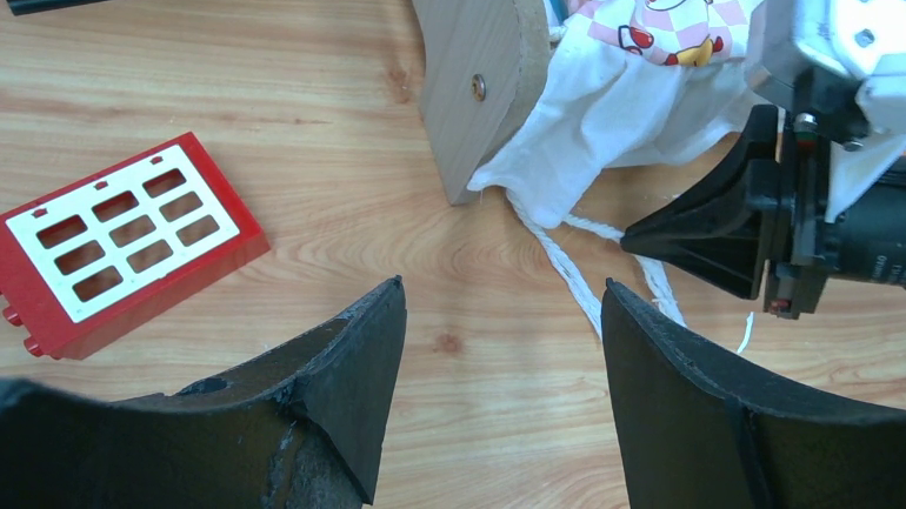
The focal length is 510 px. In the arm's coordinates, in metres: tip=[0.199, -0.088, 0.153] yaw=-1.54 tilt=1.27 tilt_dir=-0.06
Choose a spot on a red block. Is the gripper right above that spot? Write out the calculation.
Red block: at (130, 239)
Where the gripper would land: (427, 353)
Offset right in the image ~ -0.142 m
Offset up in the image ~ 0.039 m
Image right, in the arm's axes = (cos(yaw), sin(yaw)) = (cos(-1.54), sin(-1.54)) = (0.031, -1.000)
Image up, in the arm's axes = (-sin(yaw), cos(yaw)) = (1.000, 0.031)
Move = offset right * image right + offset up * image up = -0.142 * (0.031, -1.000) + 0.039 * (1.000, 0.031) = (0.035, 0.143) m
Goal = tip + move = (0.199, -0.088) + (0.035, 0.143) = (0.234, 0.055) m
Distance to move = sqrt(0.035**2 + 0.143**2) = 0.147 m
Lined up (within 0.02 m)? 0.147 >= 0.02, so no
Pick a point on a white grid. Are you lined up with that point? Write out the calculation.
White grid: at (74, 203)
Where the gripper would land: (427, 353)
Offset right in the image ~ -0.165 m
Offset up in the image ~ 0.053 m
Image right, in the arm's axes = (cos(yaw), sin(yaw)) = (cos(-1.54), sin(-1.54)) = (0.031, -1.000)
Image up, in the arm's axes = (-sin(yaw), cos(yaw)) = (1.000, 0.031)
Move = offset right * image right + offset up * image up = -0.165 * (0.031, -1.000) + 0.053 * (1.000, 0.031) = (0.048, 0.167) m
Goal = tip + move = (0.199, -0.088) + (0.048, 0.167) = (0.247, 0.079) m
Distance to move = sqrt(0.048**2 + 0.167**2) = 0.174 m
Lined up (within 0.02 m)? 0.174 >= 0.02, so no
